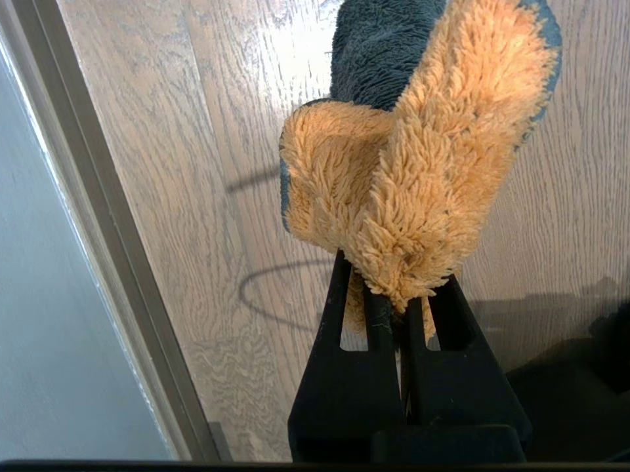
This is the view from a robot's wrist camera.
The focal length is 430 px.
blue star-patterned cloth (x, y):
not in frame
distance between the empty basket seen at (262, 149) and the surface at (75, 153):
no empty basket in view
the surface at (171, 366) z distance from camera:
0.598 metres
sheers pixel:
not in the image
